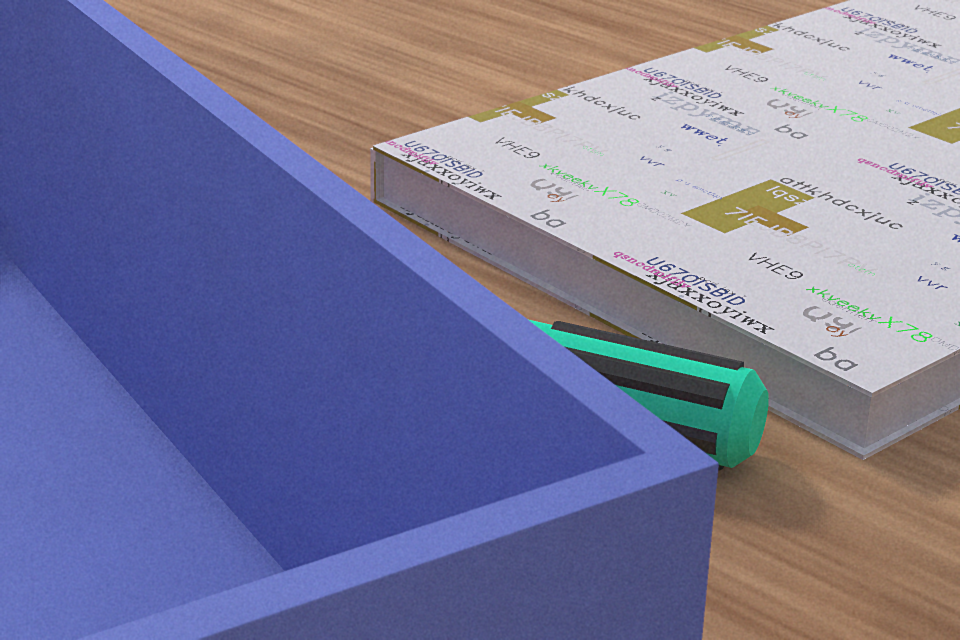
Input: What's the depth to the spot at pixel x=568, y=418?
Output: The depth is 213 mm.
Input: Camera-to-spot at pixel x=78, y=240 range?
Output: Close to 356 mm.
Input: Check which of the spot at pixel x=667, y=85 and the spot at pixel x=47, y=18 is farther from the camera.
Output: My answer is the spot at pixel x=667, y=85.
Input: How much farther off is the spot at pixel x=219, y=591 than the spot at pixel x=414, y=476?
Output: Roughly 45 mm farther from the camera.
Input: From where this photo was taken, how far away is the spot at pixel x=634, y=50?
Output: Around 531 mm.
